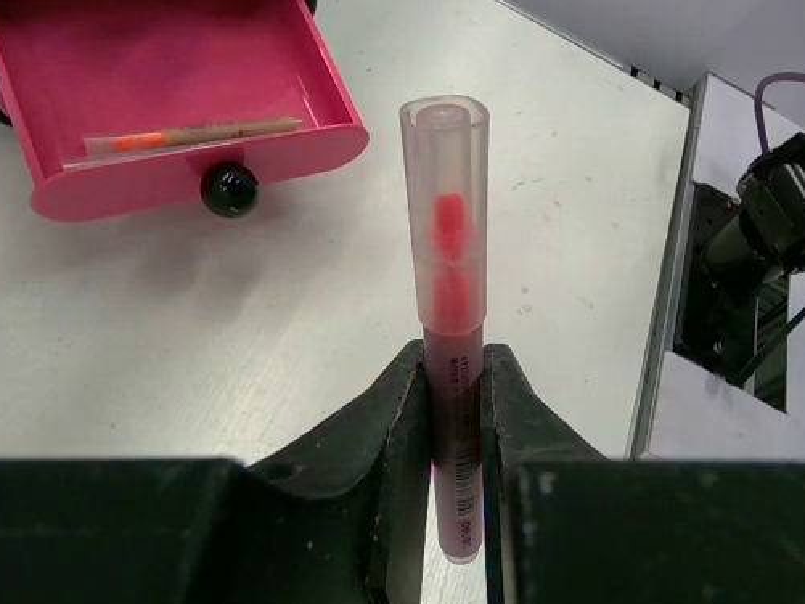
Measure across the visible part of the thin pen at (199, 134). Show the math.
Actual size ≈ 11.6 cm
Endpoints: (85, 148), (301, 123)
Size in the image = √((301 - 85)² + (148 - 123)²) = 217 px
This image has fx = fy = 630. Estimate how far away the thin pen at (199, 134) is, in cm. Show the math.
Distance = focal length × actual size / size in the image = 630 × 11.6 / 217 = 33.7 cm
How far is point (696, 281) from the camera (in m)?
0.54
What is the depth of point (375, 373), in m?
0.40
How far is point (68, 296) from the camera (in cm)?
35.6
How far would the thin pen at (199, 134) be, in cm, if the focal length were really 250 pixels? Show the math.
Distance = focal length × actual size / size in the image = 250 × 11.6 / 217 = 13.4 cm
